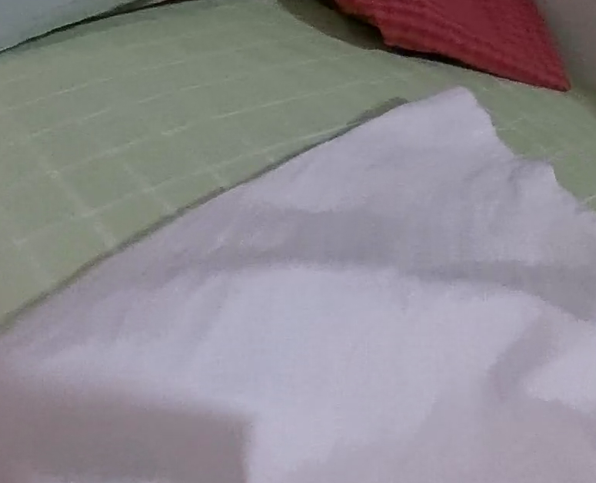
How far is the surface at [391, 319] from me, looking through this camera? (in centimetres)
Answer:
25.2cm
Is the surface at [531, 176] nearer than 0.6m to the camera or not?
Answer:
yep
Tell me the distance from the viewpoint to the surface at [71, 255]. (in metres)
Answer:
0.260m
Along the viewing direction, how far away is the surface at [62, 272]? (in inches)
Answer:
9.9in
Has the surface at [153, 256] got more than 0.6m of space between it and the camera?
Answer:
nope
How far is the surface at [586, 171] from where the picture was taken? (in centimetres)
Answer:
42.8cm
